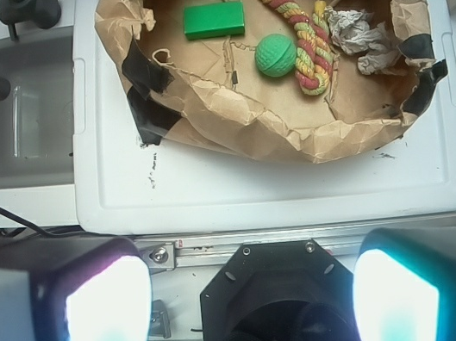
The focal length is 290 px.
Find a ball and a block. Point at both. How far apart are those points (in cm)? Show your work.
Ball: at (276, 56), depth ≈ 26.4 cm
Block: at (214, 21), depth ≈ 28.8 cm
Difference across the image ≈ 7.6 cm
Depth difference = 28.8 − 26.4 = 2.4 cm
Straight-line distance = √(difference across the image² + depth difference²) = √(7.6² + 2.4²) = 8.0 cm
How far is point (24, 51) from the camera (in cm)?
31.4
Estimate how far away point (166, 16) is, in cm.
30.1
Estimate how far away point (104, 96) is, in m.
0.302
